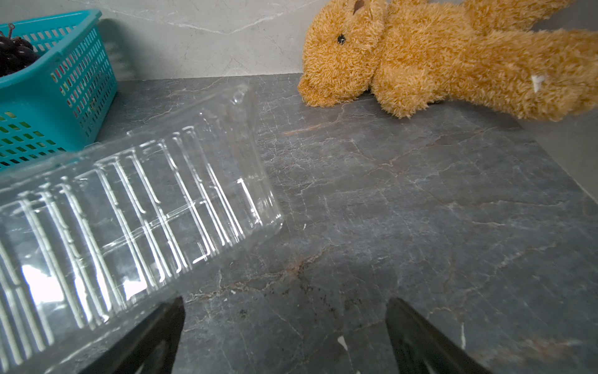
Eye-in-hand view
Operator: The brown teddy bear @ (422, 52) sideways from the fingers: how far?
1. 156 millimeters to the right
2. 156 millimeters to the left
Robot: 1
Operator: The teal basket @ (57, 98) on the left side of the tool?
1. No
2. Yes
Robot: 2
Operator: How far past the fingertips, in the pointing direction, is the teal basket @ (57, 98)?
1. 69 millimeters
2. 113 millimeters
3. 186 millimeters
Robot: 3
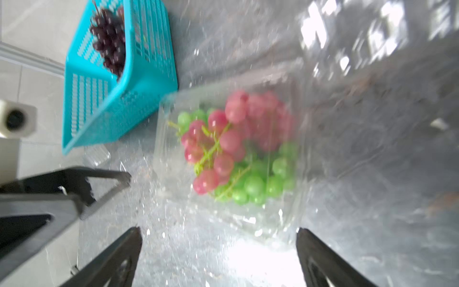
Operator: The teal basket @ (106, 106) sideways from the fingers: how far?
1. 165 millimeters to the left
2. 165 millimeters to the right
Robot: 1
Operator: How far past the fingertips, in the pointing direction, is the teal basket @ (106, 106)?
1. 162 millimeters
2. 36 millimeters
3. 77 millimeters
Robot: 1
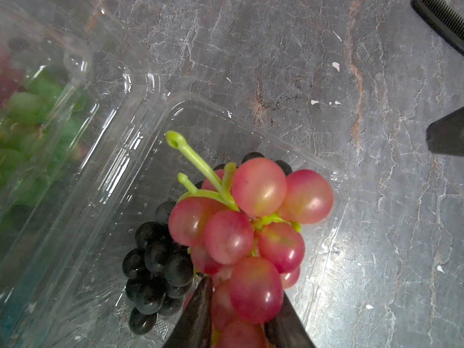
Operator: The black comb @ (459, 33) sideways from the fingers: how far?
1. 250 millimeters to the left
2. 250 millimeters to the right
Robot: 2
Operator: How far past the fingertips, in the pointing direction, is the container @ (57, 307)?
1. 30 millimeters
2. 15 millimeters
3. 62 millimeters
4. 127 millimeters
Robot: 1
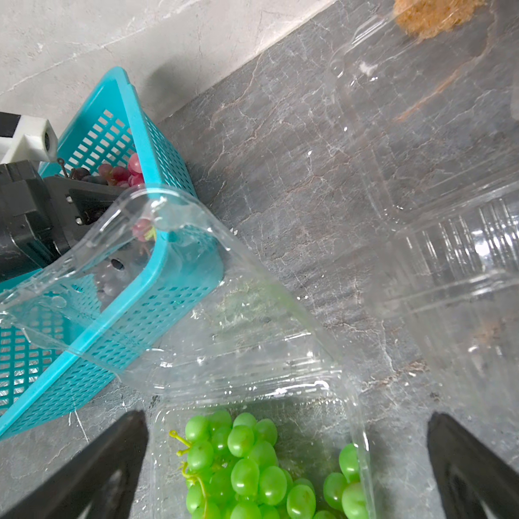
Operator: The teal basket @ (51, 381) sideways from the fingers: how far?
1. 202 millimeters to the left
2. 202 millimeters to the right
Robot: 1
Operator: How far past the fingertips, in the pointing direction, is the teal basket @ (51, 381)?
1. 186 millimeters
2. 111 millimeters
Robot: 2
